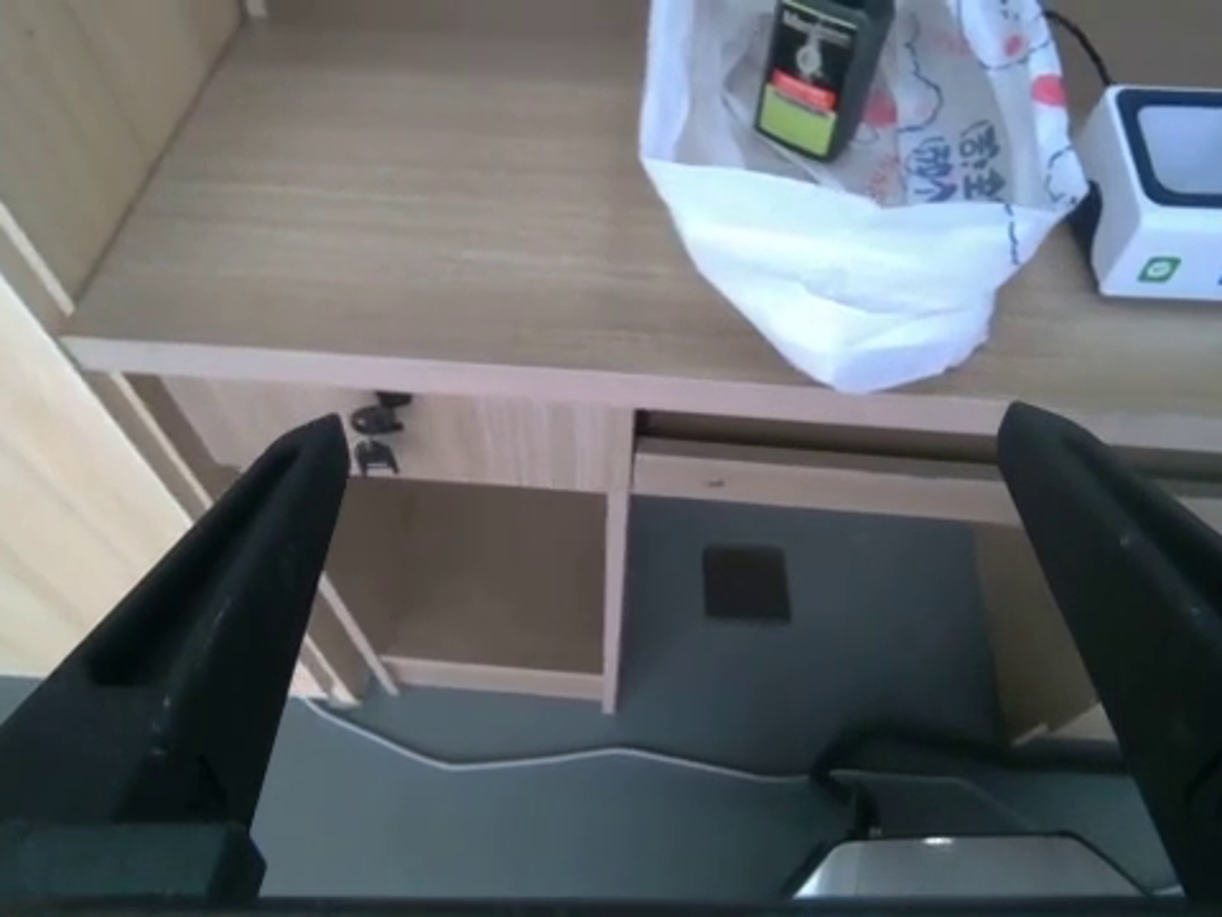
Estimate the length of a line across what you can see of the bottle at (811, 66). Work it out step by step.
Actual size ≈ 6.4 cm
Edges: (770, 53), (869, 85)
Size in the image = √((869 − 770)² + (85 − 53)²) = 104 px
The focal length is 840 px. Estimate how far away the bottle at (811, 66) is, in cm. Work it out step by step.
Depth = focal length × actual size / size in the image = 840 × 6.4 / 104 = 51.7 cm
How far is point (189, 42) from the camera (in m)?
0.57
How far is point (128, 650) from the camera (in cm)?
8.7
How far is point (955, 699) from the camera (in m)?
1.09
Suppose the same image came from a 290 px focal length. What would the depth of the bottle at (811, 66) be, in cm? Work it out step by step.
Depth = focal length × actual size / size in the image = 290 × 6.4 / 104 = 17.8 cm
